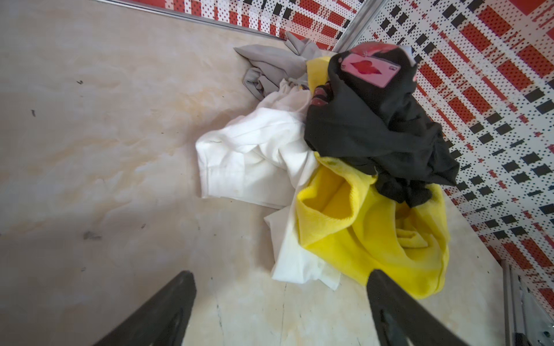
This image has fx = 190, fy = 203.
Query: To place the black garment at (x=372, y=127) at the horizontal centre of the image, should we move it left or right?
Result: left
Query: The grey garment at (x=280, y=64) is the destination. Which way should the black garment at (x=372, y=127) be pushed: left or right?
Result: left
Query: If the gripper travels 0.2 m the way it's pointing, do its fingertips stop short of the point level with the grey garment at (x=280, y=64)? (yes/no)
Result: yes
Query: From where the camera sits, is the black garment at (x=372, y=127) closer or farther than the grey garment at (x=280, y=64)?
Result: closer
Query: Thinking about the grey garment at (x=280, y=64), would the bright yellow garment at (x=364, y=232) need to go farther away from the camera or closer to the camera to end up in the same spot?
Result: farther
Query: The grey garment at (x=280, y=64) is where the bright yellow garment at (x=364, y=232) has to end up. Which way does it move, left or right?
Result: left
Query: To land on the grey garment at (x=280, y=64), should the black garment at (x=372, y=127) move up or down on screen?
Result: up
